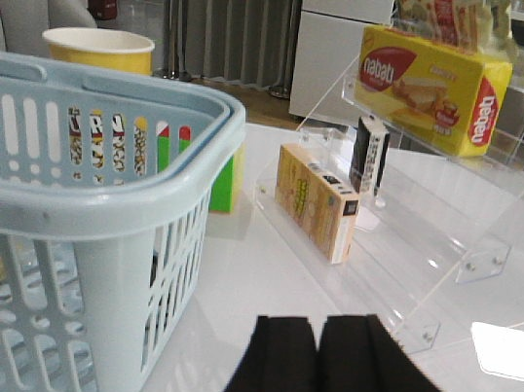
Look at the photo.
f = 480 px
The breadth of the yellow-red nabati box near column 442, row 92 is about 0.092 metres.
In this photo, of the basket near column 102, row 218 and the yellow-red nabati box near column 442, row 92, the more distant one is the yellow-red nabati box.
